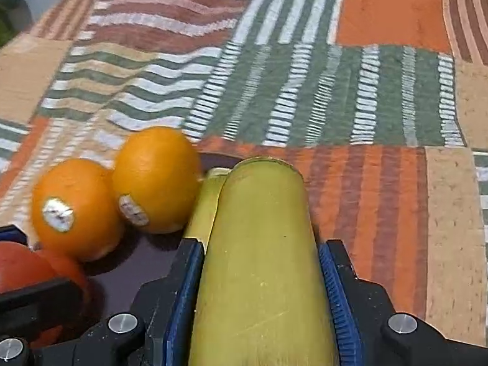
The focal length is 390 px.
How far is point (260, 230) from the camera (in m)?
0.112
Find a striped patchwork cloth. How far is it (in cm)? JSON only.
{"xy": [363, 55], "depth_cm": 32.5}
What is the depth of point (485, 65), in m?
0.312
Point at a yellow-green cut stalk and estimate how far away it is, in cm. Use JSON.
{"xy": [263, 356], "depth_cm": 7.1}
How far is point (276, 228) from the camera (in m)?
0.113
